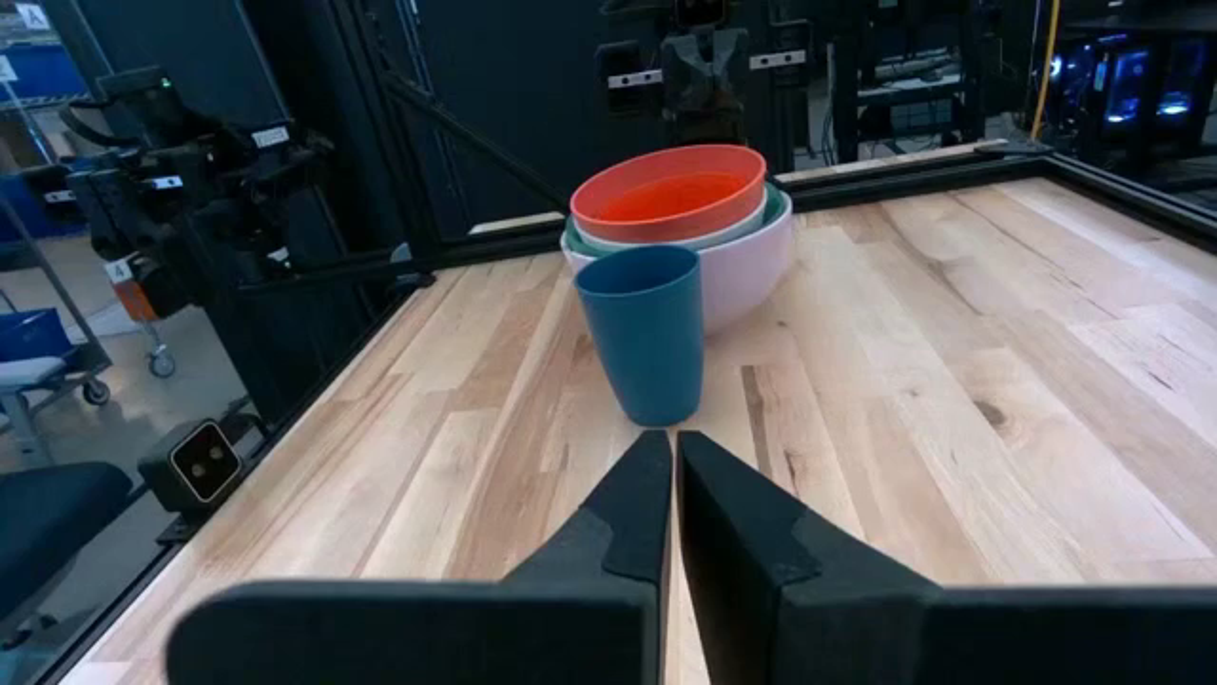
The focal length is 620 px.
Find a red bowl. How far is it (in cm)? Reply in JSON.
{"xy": [681, 191], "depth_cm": 52.9}
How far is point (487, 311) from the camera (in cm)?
64.3
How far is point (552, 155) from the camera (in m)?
1.54
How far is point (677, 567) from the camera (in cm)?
30.0
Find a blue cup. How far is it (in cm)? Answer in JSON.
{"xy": [653, 370], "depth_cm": 37.6}
